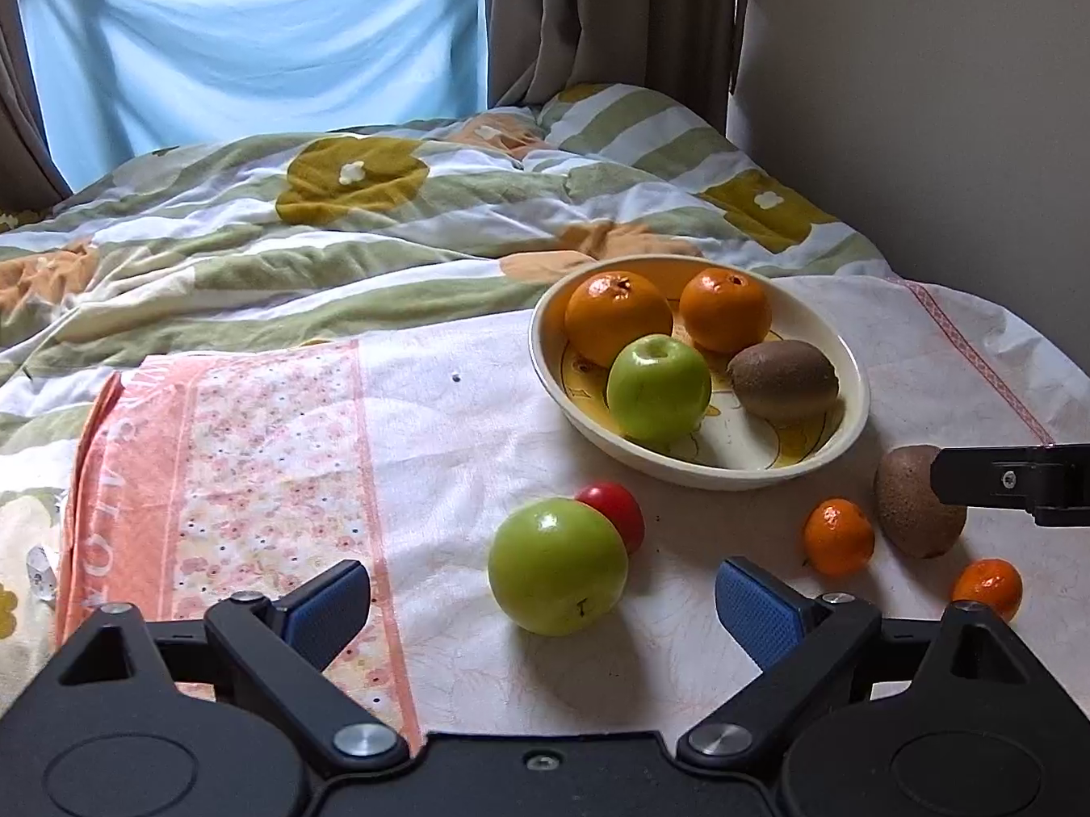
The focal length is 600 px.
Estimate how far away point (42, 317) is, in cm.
68.5
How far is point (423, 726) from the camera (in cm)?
21.6
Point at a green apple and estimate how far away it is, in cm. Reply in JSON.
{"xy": [559, 560], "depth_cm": 22.3}
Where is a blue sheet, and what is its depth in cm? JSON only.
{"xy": [343, 14], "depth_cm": 115.1}
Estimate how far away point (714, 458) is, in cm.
31.3
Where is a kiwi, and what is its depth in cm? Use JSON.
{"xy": [922, 527], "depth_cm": 25.6}
